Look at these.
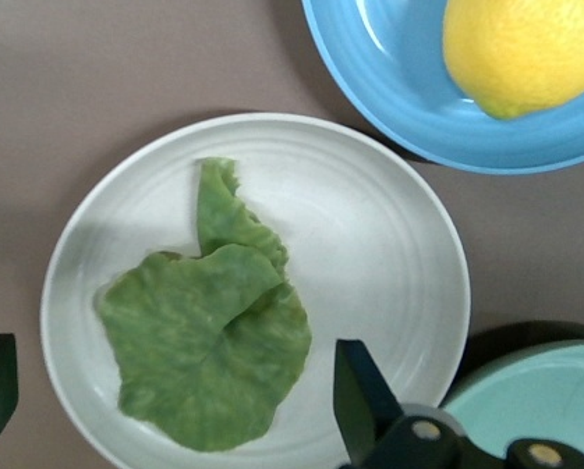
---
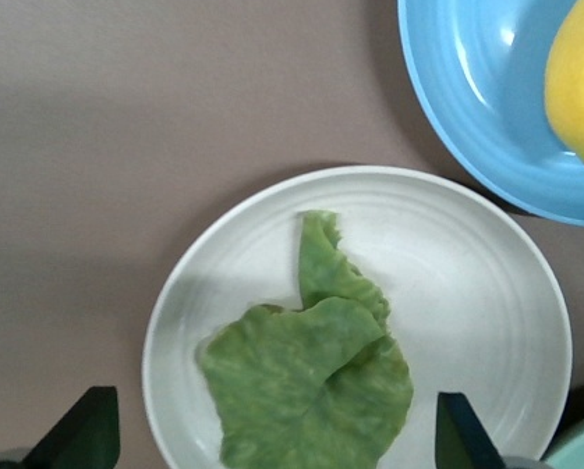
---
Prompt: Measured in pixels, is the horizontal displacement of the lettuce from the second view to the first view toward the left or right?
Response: left

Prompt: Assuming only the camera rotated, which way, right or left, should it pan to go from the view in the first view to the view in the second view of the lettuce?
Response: left

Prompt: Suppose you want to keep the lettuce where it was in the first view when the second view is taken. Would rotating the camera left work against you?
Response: yes

